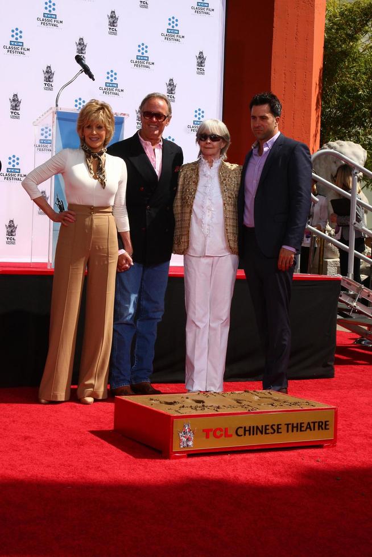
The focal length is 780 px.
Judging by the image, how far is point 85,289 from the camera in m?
4.96

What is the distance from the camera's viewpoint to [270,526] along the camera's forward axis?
98.0 inches

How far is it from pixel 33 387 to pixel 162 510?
2480 mm

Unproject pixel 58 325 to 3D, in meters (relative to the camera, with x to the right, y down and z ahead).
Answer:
(-0.71, 0.26, 4.37)

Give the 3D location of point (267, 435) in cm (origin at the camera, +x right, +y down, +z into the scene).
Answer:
(36, 69, 345)

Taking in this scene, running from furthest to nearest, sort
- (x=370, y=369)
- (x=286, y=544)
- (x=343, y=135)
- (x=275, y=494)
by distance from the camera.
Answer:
(x=343, y=135)
(x=370, y=369)
(x=275, y=494)
(x=286, y=544)

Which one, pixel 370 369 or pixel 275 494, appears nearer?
pixel 275 494

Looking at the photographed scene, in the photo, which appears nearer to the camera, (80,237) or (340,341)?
(80,237)

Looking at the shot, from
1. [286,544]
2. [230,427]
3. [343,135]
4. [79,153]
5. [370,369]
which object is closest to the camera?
[286,544]

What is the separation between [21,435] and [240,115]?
4798mm

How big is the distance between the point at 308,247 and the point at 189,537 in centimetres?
601

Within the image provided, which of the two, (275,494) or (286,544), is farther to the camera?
(275,494)

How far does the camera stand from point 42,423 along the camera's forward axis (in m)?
3.85

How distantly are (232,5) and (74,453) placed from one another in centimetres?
562

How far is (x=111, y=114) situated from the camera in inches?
170

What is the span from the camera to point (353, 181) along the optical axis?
6449mm

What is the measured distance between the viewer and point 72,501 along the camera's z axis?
2633 mm

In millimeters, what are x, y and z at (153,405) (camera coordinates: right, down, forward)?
(-145, 563, 3445)

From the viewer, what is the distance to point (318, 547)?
234 cm

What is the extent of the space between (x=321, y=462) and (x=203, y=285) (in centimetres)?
144

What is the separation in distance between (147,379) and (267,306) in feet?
2.80

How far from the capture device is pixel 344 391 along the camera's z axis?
203 inches

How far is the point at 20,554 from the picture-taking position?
7.12ft
